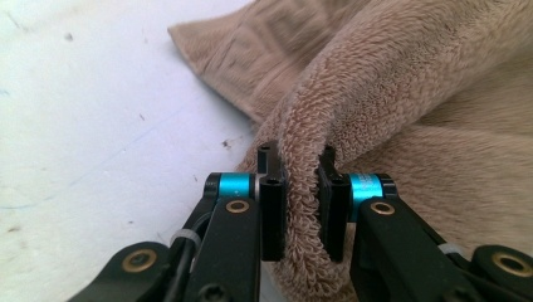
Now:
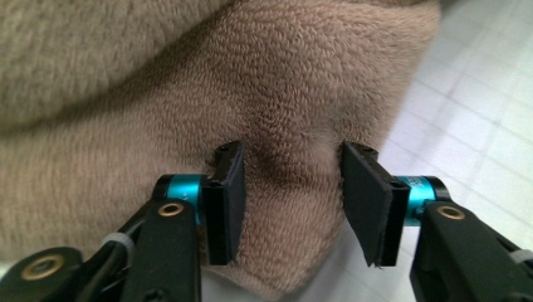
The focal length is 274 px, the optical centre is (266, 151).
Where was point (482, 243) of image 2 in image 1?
on the gripper
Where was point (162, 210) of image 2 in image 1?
on the gripper
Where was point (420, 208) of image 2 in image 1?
on the gripper
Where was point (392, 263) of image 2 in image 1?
on the gripper
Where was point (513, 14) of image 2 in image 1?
out of view
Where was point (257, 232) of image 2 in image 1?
moved
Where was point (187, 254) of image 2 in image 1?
on the gripper
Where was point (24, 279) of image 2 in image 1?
on the gripper
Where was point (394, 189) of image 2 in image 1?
on the gripper
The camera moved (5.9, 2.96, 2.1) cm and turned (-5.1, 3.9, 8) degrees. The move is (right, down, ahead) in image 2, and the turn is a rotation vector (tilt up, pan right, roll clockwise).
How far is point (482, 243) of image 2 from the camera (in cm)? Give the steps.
Match in image 1: it moves with the camera, so can't triangulate
Depth ≈ 5.8 cm
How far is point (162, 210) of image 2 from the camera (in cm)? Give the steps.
Match in image 1: it moves with the camera, so can't triangulate
Depth ≈ 6.9 cm
